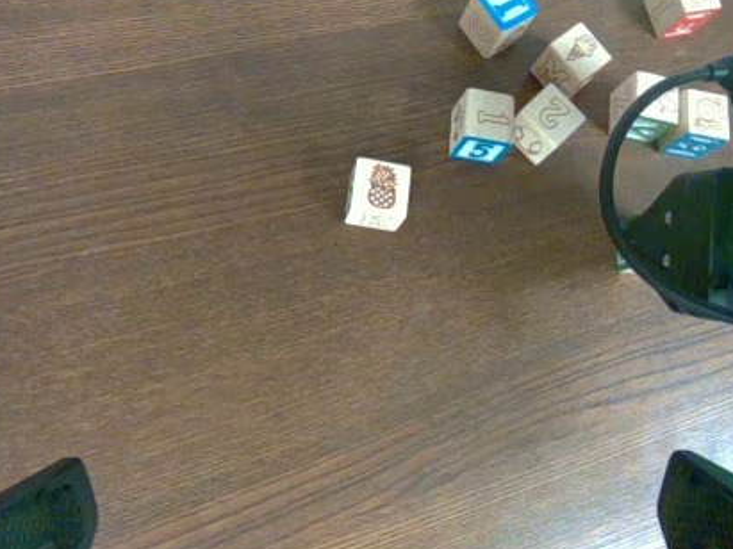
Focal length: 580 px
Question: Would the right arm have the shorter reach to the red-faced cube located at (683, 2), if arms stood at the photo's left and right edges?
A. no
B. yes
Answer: B. yes

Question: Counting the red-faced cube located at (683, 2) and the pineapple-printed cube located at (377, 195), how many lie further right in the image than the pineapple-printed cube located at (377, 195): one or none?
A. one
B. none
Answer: A. one

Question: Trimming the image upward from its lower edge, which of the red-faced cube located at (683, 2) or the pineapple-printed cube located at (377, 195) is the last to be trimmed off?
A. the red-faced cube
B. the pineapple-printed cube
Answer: A. the red-faced cube

